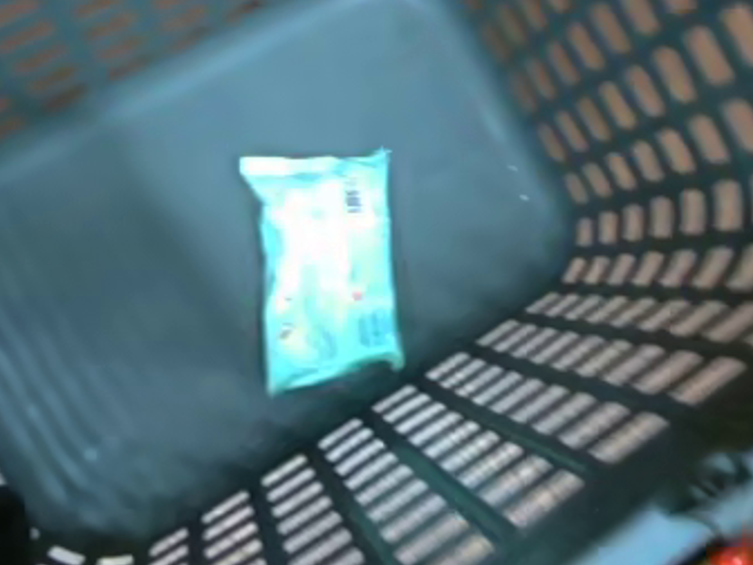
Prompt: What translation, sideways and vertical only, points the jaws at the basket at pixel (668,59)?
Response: 12.9 centimeters right / 1.3 centimeters up

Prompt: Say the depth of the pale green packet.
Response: approx. 43.3 centimeters

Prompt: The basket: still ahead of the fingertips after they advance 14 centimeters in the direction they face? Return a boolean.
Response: true

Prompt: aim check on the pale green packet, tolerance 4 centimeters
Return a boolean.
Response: false

